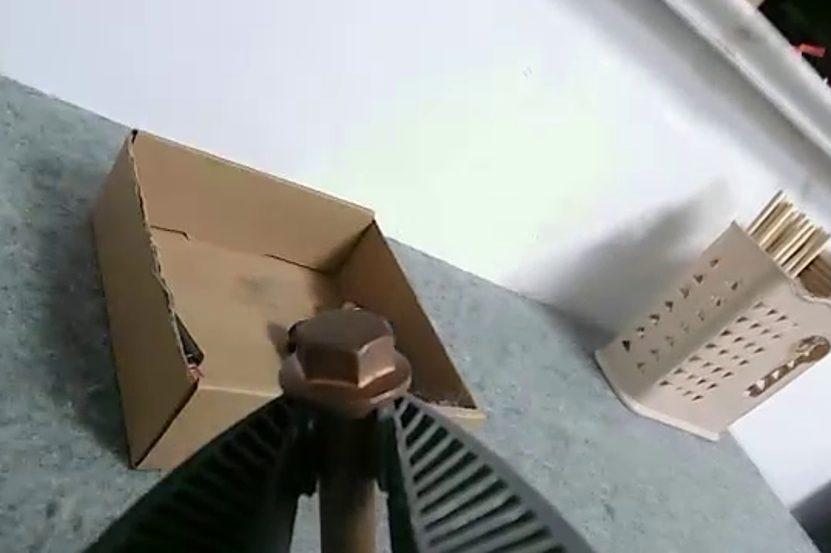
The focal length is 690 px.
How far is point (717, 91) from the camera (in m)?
0.527
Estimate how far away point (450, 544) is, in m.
0.084
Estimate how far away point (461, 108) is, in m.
0.479
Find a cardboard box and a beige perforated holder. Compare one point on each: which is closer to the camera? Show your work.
Cardboard box: at (221, 253), depth ≈ 38.2 cm
Beige perforated holder: at (737, 327), depth ≈ 53.6 cm
Depths: 38.2 < 53.6
Closer: cardboard box
